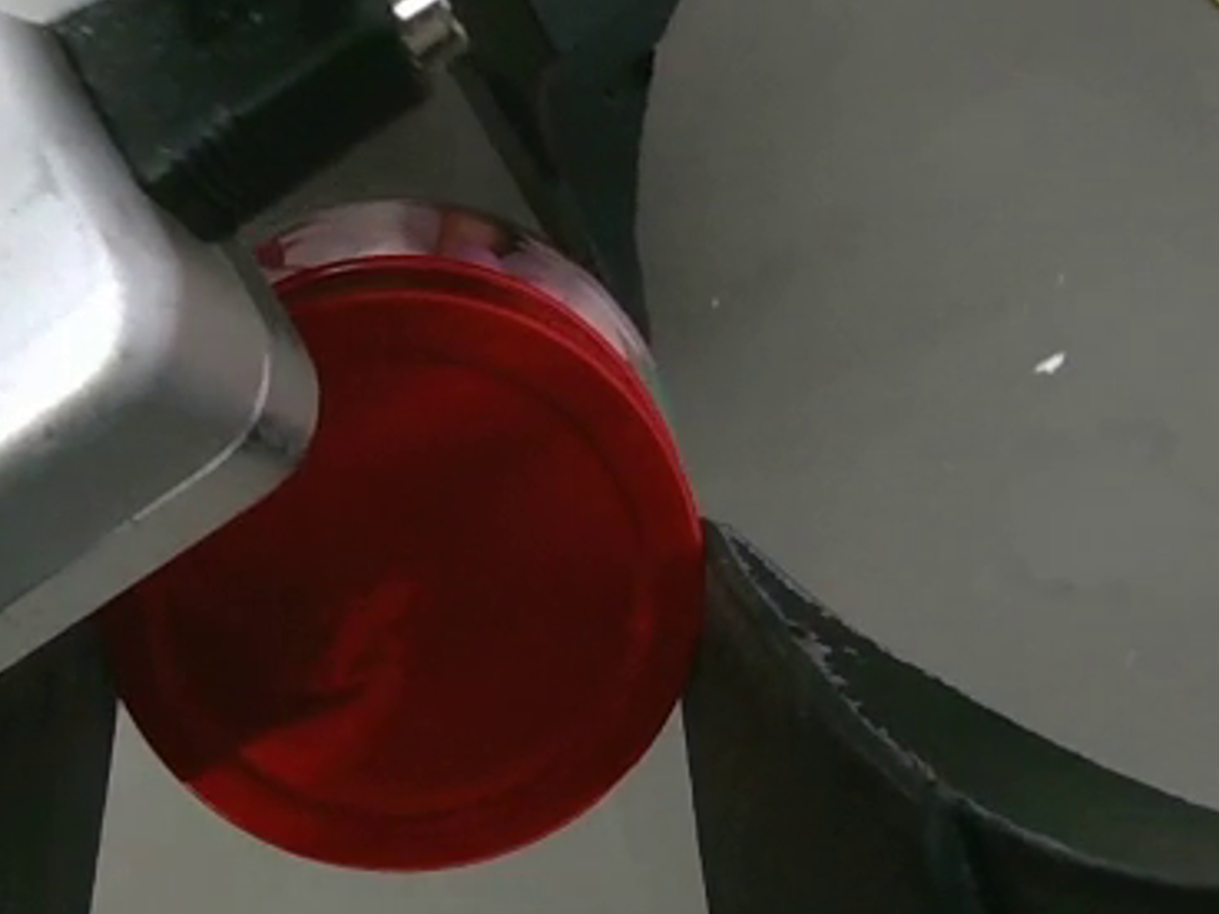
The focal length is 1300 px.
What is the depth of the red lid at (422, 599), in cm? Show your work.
Physical span ≈ 6.3 cm
Endpoints: (289, 849), (574, 315)
Apparent span = √((574 - 289)² + (849 - 315)²) = 605 px
Distance from the camera = focal length · physical span / apparent span = 1300 · 6.3 / 605 = 13.5 cm
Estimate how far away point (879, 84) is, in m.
0.25
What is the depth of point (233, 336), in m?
0.07
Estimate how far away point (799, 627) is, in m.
0.11
